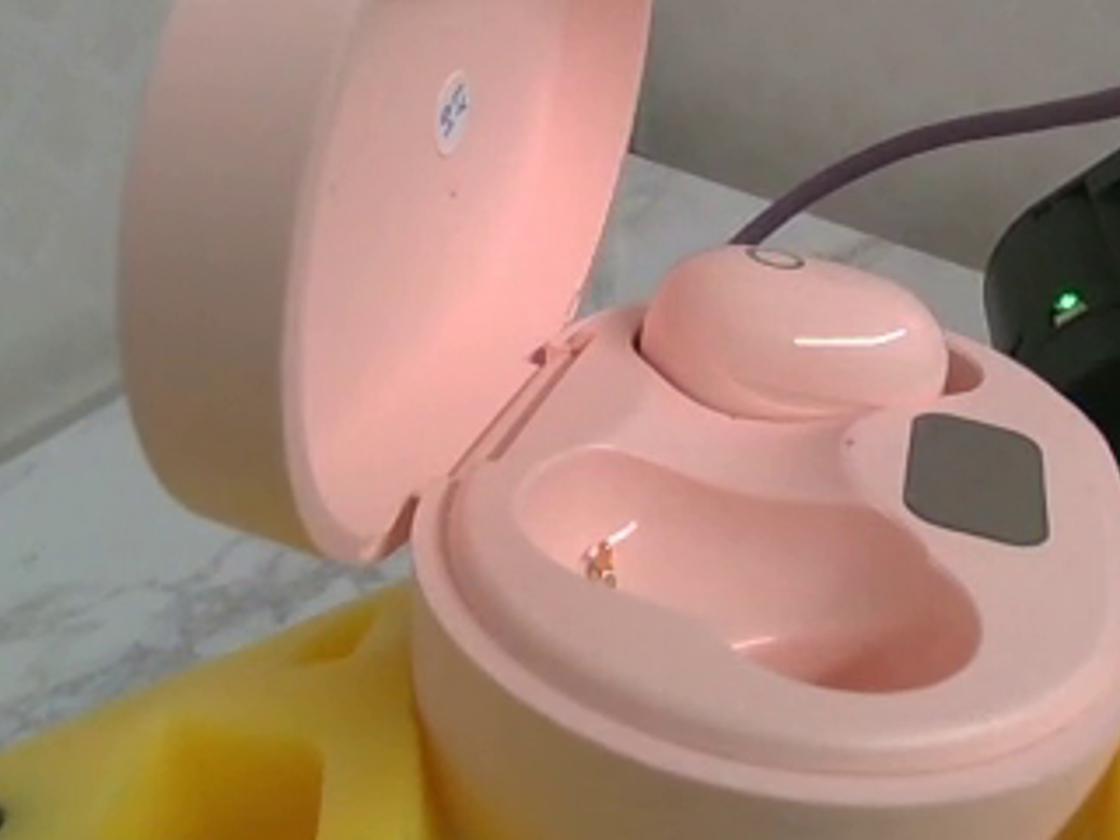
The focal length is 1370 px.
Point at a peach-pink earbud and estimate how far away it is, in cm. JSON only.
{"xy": [768, 337], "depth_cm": 8.9}
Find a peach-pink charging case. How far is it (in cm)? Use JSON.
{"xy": [778, 733], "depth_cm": 5.7}
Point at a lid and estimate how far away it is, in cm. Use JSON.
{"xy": [397, 75], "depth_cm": 8.2}
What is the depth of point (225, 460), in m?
0.063
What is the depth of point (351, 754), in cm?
6.6
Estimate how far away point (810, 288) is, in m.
0.092
